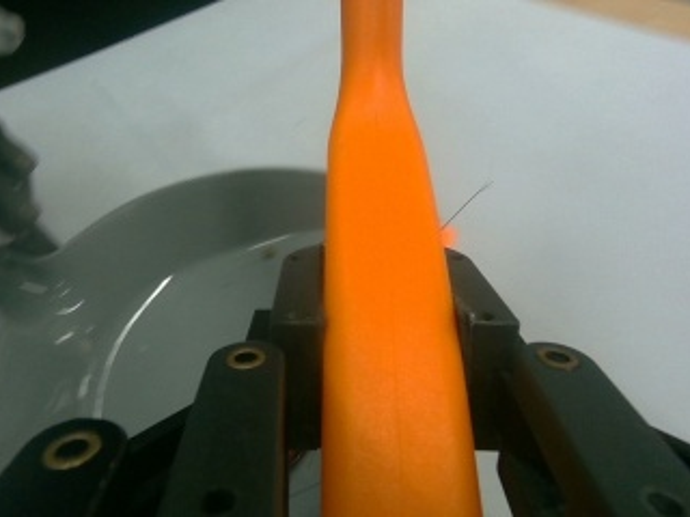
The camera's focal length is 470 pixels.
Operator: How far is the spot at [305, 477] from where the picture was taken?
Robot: 15.3 centimeters
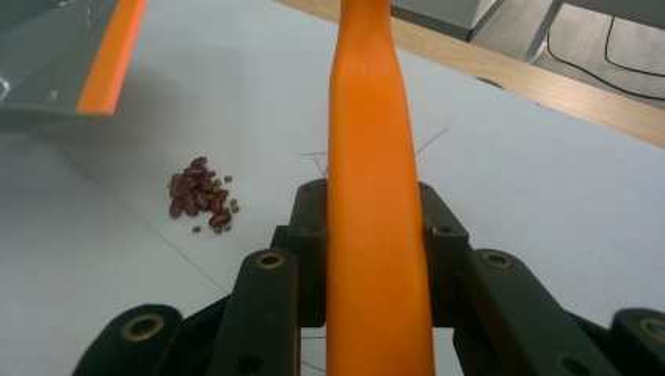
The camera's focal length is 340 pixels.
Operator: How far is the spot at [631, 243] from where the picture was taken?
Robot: 22.7 centimeters
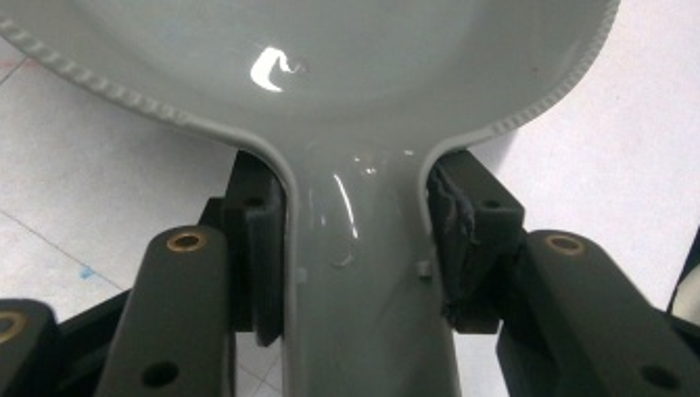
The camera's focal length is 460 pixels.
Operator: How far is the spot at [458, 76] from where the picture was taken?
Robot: 12.4 centimeters
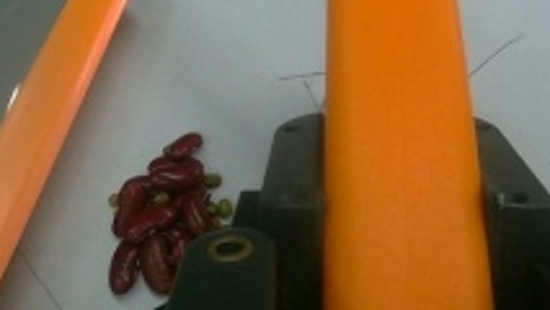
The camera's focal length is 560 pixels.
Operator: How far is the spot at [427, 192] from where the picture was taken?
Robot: 8.0 centimeters
